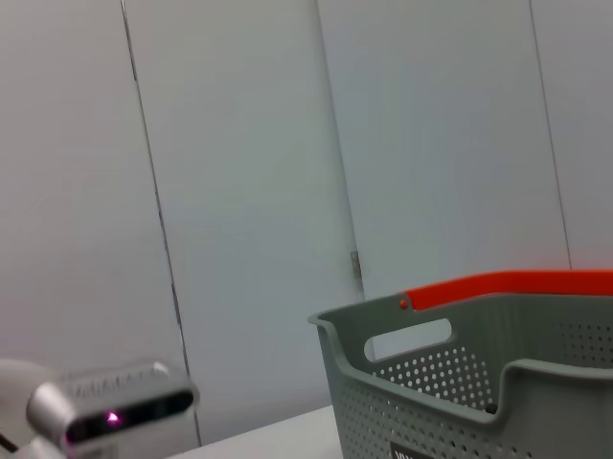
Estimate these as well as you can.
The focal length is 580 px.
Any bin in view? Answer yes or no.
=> Yes
